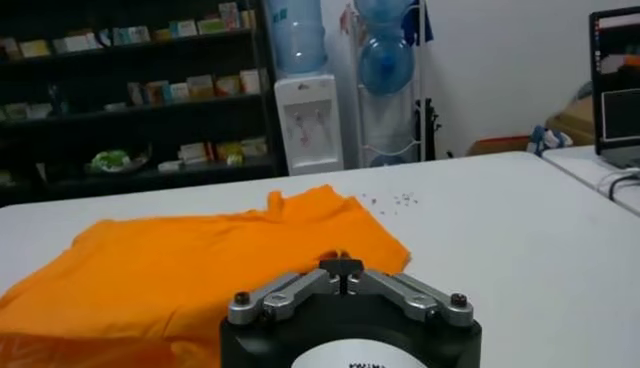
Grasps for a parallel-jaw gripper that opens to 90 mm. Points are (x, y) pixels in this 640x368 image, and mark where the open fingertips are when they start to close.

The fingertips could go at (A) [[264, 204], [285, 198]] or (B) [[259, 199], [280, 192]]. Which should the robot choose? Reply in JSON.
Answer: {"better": "A", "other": "misses"}

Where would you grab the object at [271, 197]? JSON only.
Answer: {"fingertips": [[262, 205], [288, 201]]}

